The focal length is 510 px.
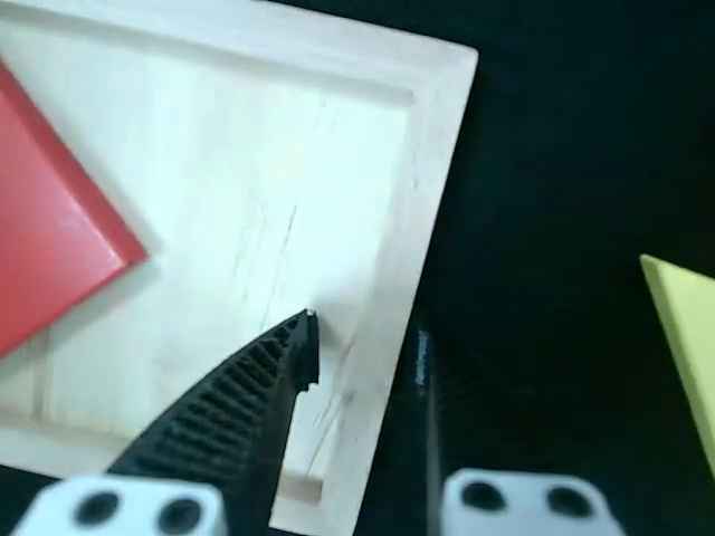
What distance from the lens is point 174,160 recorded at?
0.124 m

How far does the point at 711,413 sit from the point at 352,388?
3.36 inches

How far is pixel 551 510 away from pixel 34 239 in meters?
0.126

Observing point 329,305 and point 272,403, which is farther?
point 329,305

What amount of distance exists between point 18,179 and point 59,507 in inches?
3.29

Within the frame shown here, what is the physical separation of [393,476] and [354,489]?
1.1 cm

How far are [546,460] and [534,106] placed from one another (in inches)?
2.82

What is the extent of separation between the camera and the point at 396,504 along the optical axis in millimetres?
143

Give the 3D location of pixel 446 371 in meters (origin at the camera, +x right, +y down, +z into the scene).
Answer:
(0.020, 0.023, 0.105)

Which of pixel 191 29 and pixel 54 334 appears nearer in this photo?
pixel 191 29

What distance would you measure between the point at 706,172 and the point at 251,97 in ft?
0.336

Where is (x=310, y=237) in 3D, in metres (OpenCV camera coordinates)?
(-0.010, -0.006, 0.128)

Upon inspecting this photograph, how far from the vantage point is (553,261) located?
119 mm

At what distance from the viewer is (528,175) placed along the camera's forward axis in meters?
0.114

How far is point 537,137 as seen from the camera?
0.112 meters

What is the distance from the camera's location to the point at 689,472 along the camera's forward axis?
0.132 metres

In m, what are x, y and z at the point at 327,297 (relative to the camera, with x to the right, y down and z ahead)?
(-0.006, 0.010, 0.131)

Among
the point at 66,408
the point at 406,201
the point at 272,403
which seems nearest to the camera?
the point at 272,403

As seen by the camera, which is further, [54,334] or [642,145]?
[54,334]

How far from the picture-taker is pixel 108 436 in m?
0.141

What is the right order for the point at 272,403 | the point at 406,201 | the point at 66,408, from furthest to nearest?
the point at 66,408 → the point at 406,201 → the point at 272,403

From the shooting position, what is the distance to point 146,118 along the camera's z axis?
0.400 feet

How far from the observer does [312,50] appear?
0.112 m
